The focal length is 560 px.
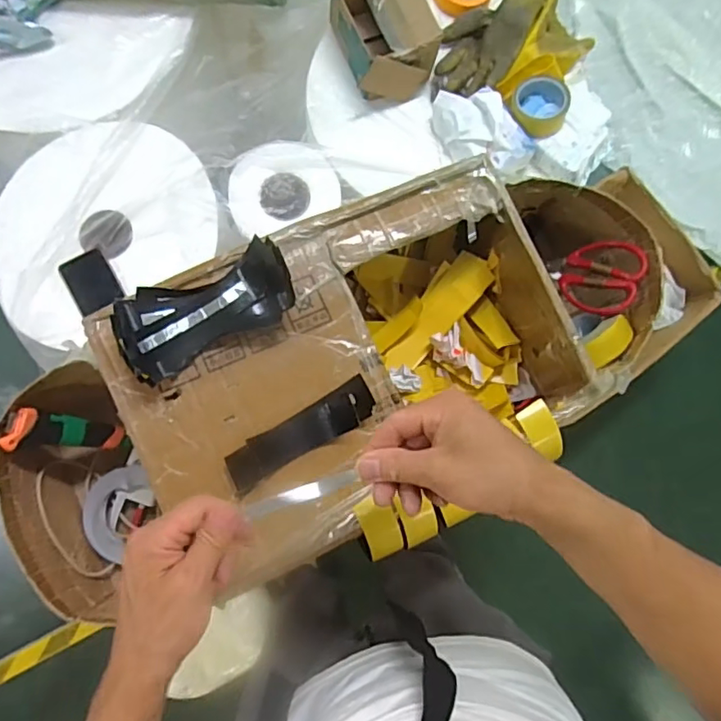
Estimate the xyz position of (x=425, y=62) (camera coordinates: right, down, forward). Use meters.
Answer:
(0.107, -0.492, 0.925)

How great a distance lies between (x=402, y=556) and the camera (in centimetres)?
96.9

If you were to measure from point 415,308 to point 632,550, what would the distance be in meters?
0.389

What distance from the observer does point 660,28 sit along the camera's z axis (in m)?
1.598

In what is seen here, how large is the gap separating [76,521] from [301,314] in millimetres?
361

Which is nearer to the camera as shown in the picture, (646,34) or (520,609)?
(520,609)

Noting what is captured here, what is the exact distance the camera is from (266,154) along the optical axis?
95.5 cm

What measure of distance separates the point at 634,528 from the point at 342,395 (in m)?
0.277

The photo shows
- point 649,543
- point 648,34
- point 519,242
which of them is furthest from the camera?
point 648,34

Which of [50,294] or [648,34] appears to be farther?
[648,34]

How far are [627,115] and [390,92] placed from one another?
0.907 m

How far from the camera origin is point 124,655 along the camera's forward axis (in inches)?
14.54

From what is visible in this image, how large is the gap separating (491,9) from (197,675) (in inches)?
54.40

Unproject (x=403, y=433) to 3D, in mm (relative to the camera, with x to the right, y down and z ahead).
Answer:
(33, 55, 427)

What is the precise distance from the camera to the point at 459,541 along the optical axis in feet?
4.819

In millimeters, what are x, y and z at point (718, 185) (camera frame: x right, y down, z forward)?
(989, -483, 1555)

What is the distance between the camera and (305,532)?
0.548 meters

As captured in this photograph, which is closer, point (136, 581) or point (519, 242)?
point (136, 581)

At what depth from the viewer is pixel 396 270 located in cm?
72.7

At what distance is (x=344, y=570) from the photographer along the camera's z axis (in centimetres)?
134.0

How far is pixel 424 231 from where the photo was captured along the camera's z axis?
601mm

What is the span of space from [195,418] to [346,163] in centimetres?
59.5

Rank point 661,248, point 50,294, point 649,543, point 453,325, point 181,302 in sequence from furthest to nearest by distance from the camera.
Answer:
point 661,248, point 50,294, point 453,325, point 181,302, point 649,543
